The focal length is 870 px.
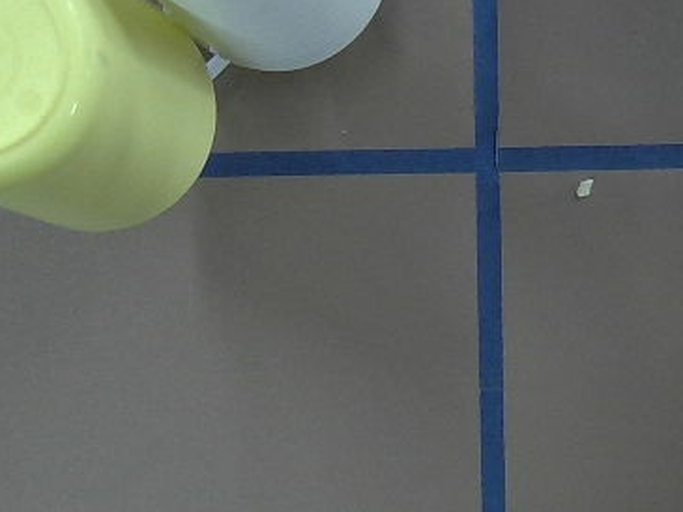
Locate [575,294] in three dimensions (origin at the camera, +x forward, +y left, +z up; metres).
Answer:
(0.344, -0.094, -0.015)

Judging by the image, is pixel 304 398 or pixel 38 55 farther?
pixel 304 398

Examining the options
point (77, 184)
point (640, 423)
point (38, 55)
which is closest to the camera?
point (38, 55)

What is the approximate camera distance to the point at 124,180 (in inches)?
9.51

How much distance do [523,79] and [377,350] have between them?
124 millimetres

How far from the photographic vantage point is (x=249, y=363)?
14.04 inches

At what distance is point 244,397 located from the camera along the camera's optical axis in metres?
0.36

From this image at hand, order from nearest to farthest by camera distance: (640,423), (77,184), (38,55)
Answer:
(38,55)
(77,184)
(640,423)

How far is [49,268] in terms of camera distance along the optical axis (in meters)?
0.36

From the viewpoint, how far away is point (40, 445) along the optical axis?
36.5 centimetres

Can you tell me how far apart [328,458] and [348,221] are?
97 millimetres

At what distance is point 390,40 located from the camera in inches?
13.80

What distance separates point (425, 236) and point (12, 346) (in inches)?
6.75

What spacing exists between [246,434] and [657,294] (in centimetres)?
17.6

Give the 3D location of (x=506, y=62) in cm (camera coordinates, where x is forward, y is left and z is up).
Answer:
(34.6, -6.6, 7.7)

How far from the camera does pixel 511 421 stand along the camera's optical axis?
1.137ft

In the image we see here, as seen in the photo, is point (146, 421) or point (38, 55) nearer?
point (38, 55)

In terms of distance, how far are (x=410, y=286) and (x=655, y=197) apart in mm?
105

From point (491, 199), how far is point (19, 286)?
7.55 inches

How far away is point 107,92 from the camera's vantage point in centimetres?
21.1

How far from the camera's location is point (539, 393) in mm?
345

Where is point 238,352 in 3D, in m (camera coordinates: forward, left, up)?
(0.357, 0.041, -0.039)
